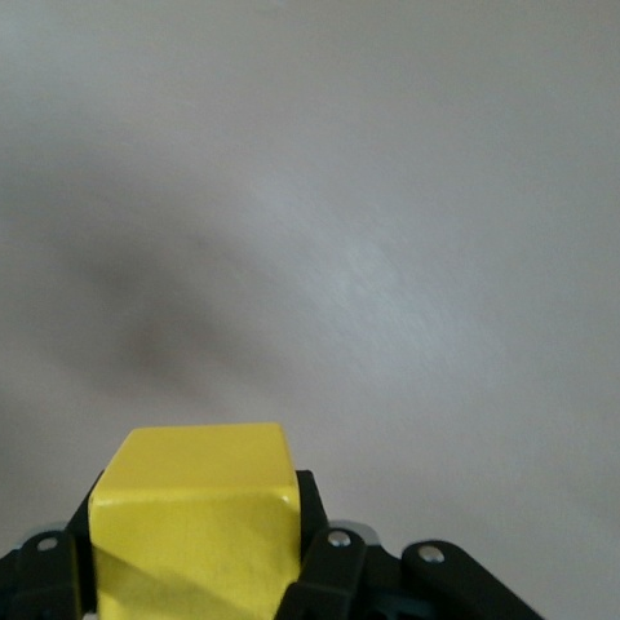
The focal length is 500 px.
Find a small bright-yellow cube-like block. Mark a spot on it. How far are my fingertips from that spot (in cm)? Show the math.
Where the fingertips would meet: pixel (206, 494), depth ≈ 16.4 cm
Small bright-yellow cube-like block: pixel (194, 525), depth ≈ 12.0 cm
Ahead = object depth − fingertip depth = 12.0 − 16.4 = -4.4 cm
Right of the fingertips ≈ 0.0 cm
Down from the fingertips ≈ -0.8 cm
Distance = √(ahead² + right² + down²) = √((-4.4)² + 0.0² + (-0.8)²) = 4.5 cm
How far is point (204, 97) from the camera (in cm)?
28.2
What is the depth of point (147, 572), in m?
0.121
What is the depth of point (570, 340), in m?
0.292
